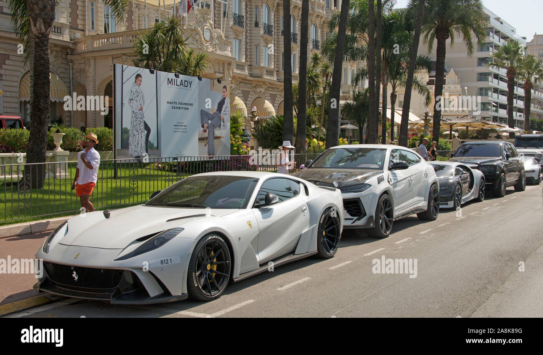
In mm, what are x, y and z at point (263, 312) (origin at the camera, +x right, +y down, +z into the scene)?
(-82, 1430, 5129)

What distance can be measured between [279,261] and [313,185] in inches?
72.4

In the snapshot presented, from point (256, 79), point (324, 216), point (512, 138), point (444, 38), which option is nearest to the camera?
point (324, 216)

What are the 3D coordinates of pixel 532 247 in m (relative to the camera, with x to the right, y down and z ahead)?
(4.61, 1.23, 8.58)

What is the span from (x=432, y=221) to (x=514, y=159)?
825cm

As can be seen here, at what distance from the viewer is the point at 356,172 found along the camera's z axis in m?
9.70

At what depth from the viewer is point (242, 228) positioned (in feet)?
19.4

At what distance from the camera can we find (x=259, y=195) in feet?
21.6

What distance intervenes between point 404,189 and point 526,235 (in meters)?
2.54

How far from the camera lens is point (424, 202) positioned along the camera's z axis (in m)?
11.1

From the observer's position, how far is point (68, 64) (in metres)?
30.0

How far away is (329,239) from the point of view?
25.6 feet

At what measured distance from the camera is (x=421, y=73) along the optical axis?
7031cm

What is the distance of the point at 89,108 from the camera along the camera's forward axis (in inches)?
1137

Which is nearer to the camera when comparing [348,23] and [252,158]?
[252,158]

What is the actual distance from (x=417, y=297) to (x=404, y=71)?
36.2 m

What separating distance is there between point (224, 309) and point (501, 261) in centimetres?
468

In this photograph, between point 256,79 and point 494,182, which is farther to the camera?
point 256,79

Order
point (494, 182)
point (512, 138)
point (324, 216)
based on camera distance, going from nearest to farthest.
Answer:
point (324, 216), point (494, 182), point (512, 138)

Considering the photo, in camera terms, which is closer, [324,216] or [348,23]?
[324,216]

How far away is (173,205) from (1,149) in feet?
46.4

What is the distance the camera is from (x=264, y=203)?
21.3 feet

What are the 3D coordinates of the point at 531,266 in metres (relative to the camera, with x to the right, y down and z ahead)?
(3.86, 1.32, 7.20)
